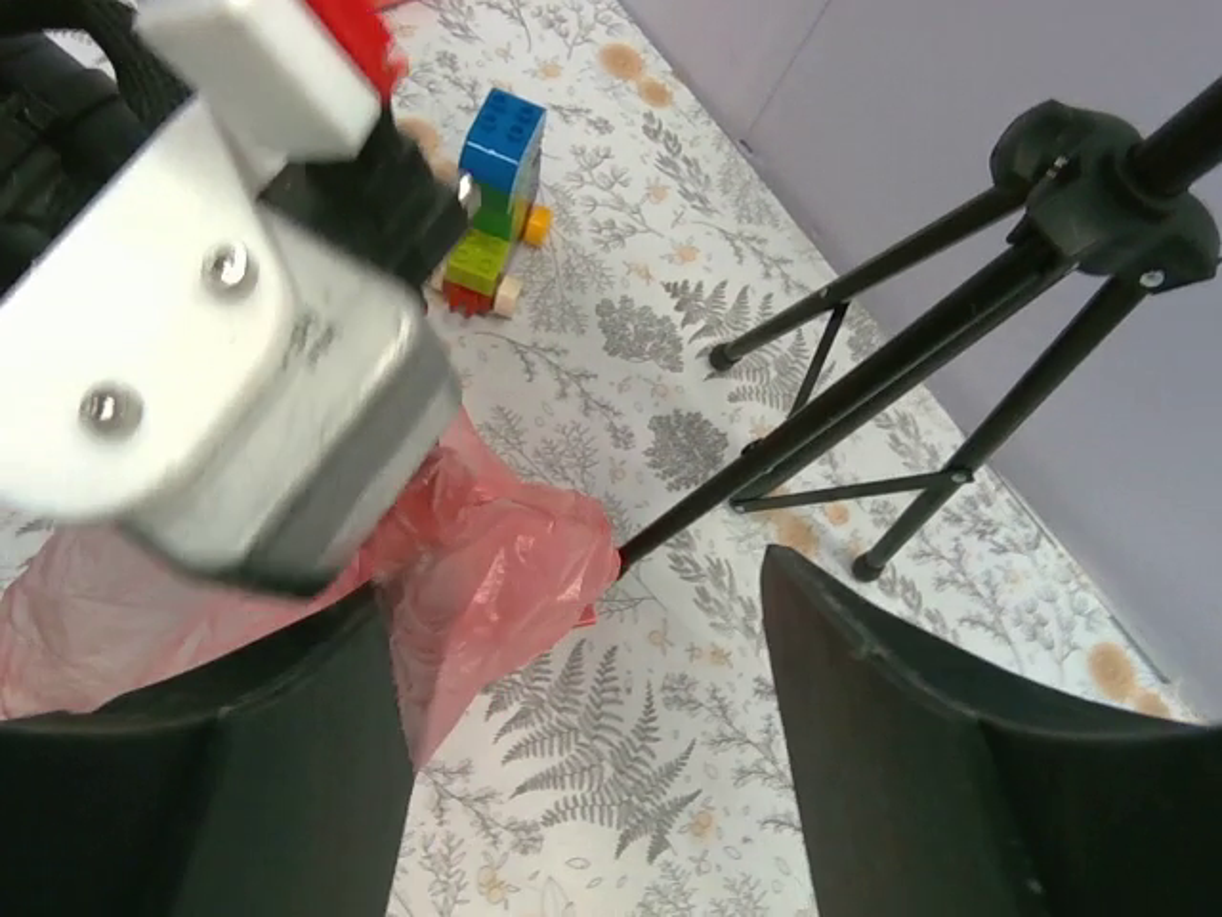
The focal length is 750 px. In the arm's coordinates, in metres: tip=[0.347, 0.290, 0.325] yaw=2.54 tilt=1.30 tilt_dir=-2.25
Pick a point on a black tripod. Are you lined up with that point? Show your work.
Black tripod: at (1114, 214)
Where the gripper would land, going straight down: (475, 716)
Gap right in the image ≈ 0.151 m
Gap up in the image ≈ 0.114 m
Image right, in the arm's axes = (cos(yaw), sin(yaw)) = (cos(2.54), sin(2.54)) = (-0.824, 0.566)
Image up, in the arm's axes = (-sin(yaw), cos(yaw)) = (-0.566, -0.824)
Move = gap right × image right + gap up × image up = 0.151 × (-0.824, 0.566) + 0.114 × (-0.566, -0.824) = (-0.189, -0.008) m
Goal = tip + move = (0.347, 0.290) + (-0.189, -0.008) = (0.158, 0.282) m
Length of the move = √((-0.189)² + (-0.008)²) = 0.189 m
Lined up (within 0.02 m)? 0.189 ≥ 0.02, so no
